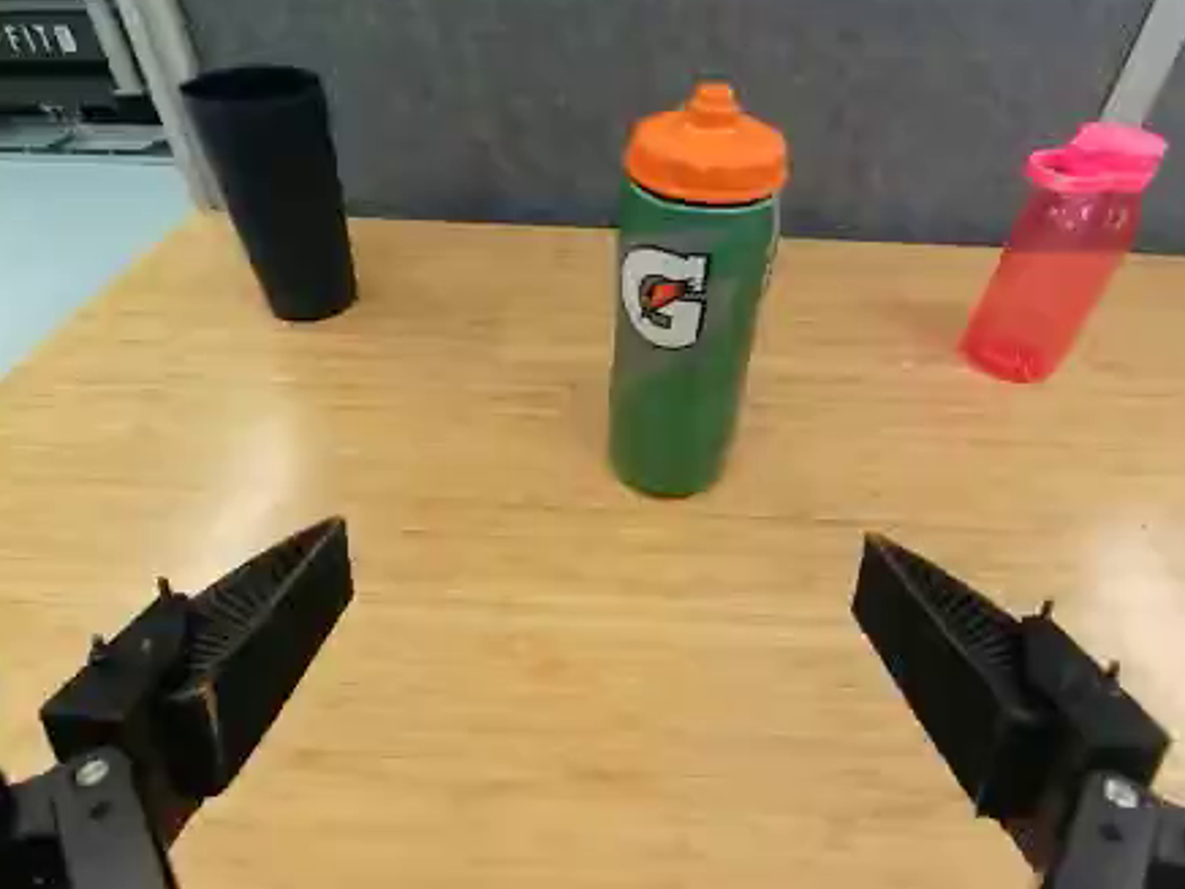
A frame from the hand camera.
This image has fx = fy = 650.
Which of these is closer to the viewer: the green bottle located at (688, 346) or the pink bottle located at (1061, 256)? green bottle
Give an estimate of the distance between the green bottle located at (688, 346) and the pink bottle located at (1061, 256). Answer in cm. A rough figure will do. 28
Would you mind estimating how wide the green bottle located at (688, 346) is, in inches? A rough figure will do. 3
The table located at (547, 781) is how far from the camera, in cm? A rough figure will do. 26
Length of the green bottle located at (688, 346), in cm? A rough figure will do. 21
